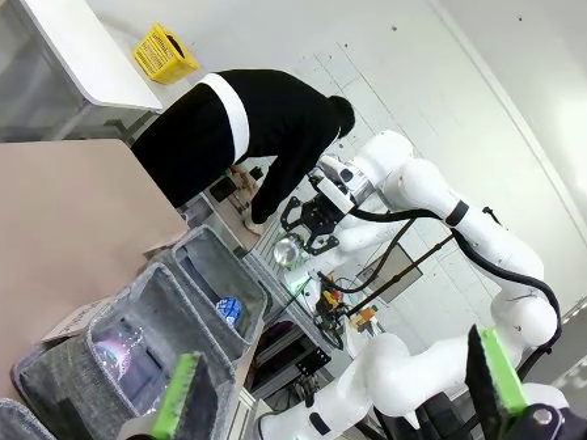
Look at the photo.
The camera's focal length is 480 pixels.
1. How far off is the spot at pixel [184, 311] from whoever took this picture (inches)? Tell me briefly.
The spot at pixel [184, 311] appears at a camera distance of 27.2 inches.
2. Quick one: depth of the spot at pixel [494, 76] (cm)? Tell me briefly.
The distance from the camera to the spot at pixel [494, 76] is 350.2 centimeters.
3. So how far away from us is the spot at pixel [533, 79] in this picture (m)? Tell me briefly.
From where the picture was taken, the spot at pixel [533, 79] is about 3.014 meters away.
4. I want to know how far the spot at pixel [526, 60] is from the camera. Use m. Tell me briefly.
From the viewpoint of this photo, the spot at pixel [526, 60] is 2.952 meters away.
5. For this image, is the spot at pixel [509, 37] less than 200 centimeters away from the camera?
nope
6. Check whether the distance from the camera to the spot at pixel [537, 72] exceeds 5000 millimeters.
nope
